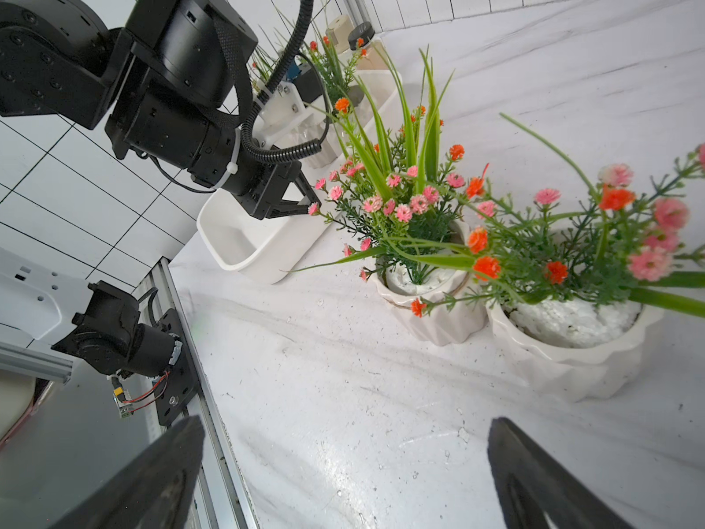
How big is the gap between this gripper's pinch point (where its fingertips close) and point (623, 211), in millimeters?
118

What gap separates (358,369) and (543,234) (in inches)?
8.35

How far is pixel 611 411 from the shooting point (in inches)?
7.81

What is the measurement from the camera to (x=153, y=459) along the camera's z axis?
0.072 m

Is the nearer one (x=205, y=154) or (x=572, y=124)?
(x=205, y=154)

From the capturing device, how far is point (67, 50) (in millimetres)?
184

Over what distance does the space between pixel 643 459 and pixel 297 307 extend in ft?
1.065

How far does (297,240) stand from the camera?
16.18 inches

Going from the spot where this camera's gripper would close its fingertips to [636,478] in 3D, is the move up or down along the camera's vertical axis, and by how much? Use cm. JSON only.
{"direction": "down", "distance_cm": 6.7}

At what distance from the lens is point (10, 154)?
469mm

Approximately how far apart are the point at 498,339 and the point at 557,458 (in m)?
0.082

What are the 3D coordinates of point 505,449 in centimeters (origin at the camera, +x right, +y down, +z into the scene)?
(4.5, 5.1, 8.8)

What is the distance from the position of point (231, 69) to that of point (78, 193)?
1.763 feet

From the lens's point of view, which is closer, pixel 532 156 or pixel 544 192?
pixel 544 192

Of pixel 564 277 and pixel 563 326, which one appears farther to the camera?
pixel 563 326

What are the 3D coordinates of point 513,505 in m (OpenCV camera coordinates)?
(0.045, 0.063, 0.084)

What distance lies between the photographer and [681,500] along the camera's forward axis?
168mm

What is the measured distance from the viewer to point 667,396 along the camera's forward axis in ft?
0.623

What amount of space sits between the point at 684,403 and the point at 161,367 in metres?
0.543

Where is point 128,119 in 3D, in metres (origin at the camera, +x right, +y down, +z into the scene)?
(-0.168, -0.100, 0.215)

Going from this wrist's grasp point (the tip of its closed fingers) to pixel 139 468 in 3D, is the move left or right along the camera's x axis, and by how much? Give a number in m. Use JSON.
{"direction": "left", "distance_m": 0.048}

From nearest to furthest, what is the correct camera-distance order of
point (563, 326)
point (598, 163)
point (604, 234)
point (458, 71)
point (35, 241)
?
1. point (604, 234)
2. point (563, 326)
3. point (598, 163)
4. point (458, 71)
5. point (35, 241)

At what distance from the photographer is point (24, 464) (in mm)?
527

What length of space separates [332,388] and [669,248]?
270 mm

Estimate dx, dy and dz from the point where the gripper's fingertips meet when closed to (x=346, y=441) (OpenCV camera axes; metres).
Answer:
(-0.004, 0.100, 0.175)

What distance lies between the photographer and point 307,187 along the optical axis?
33.8cm

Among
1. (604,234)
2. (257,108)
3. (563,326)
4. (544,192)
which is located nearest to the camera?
(604,234)
